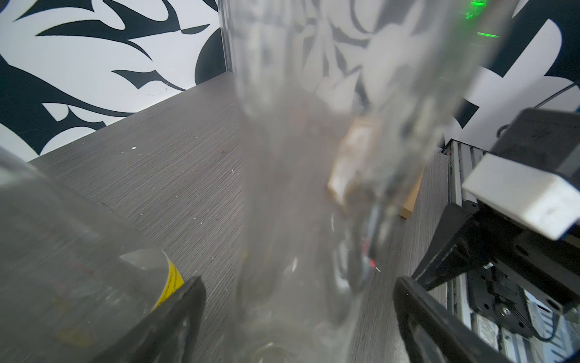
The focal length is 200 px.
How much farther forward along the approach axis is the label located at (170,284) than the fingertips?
About 43 mm, forward only.

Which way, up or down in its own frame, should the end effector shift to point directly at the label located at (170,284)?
Shift down.

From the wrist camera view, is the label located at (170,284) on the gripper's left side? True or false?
true

